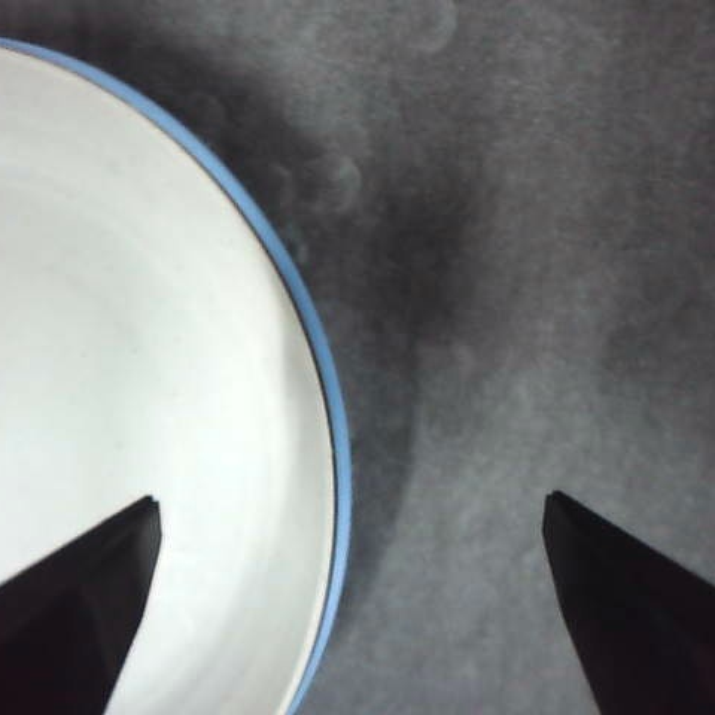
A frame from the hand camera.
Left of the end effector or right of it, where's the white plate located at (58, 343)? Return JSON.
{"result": "left"}
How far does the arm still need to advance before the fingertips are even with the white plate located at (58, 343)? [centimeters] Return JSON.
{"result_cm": 5.8}
